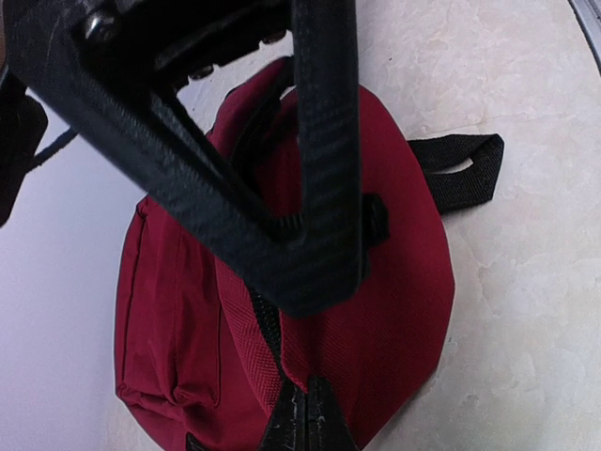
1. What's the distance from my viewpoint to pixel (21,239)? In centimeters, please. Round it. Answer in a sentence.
From the viewpoint of this photo, pixel (21,239) is 47 centimeters away.
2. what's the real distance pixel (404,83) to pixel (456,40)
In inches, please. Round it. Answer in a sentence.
The direct distance between pixel (404,83) and pixel (456,40) works out to 2 inches.
